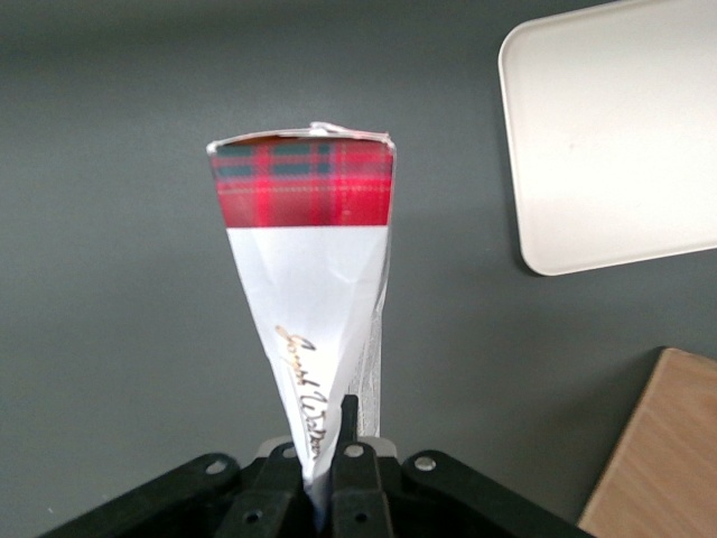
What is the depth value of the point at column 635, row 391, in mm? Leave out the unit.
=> 517
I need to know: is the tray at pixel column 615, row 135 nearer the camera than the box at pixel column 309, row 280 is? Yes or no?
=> No
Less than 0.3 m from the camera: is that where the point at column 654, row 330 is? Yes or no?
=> No
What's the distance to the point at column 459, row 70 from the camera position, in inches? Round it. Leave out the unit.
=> 18
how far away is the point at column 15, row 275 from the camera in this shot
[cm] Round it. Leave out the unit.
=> 53
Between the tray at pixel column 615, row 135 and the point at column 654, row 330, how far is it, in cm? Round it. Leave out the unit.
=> 23
